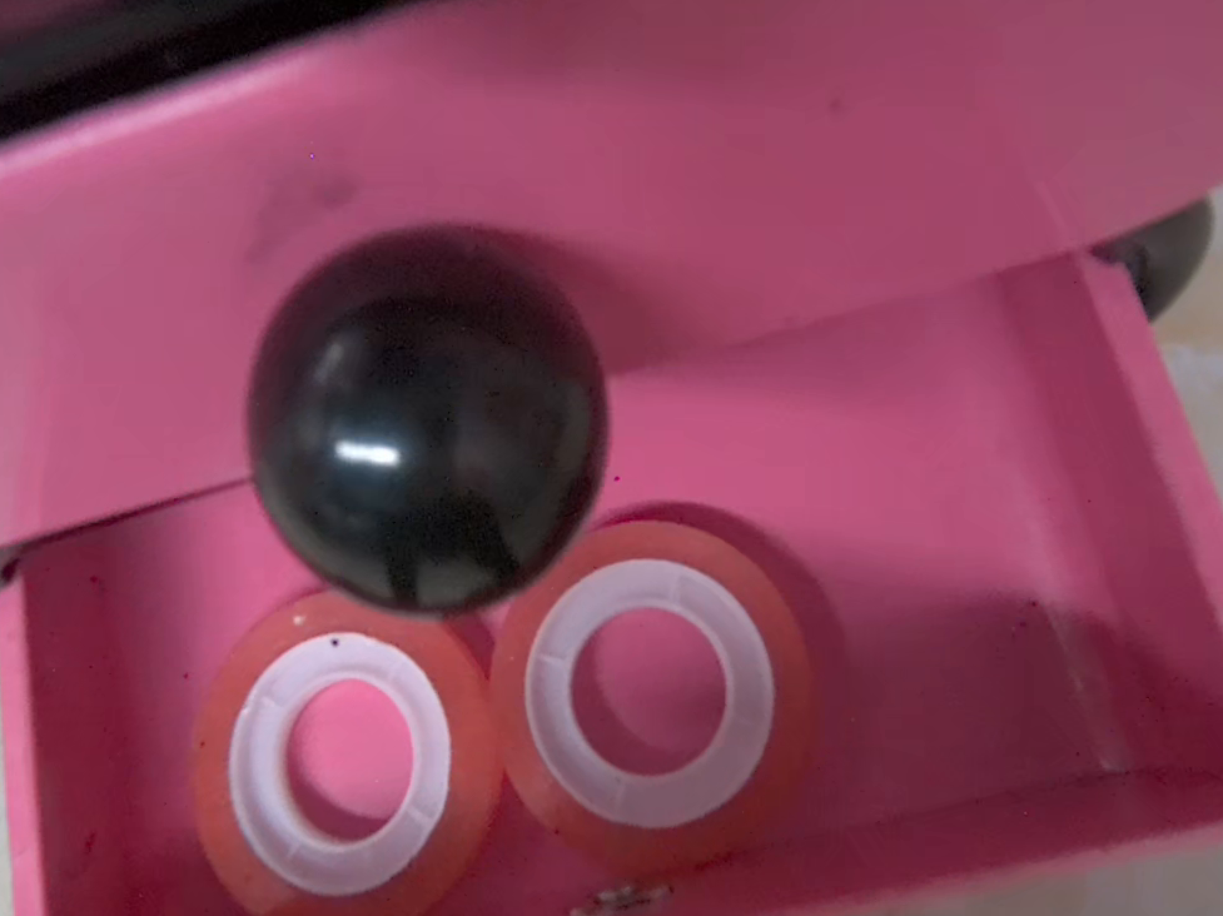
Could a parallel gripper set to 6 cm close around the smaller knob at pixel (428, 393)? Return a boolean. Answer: True
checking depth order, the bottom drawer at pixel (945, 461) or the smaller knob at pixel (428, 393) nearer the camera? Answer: The smaller knob.
